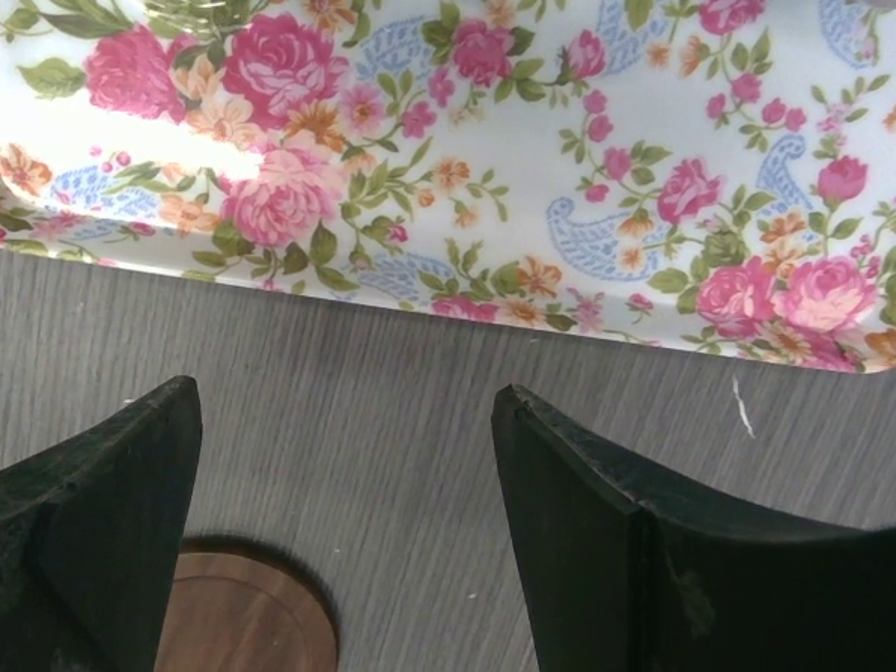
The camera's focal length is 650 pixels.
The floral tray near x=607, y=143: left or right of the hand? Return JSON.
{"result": "right"}
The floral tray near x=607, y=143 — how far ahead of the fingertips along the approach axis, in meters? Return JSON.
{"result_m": 0.078}
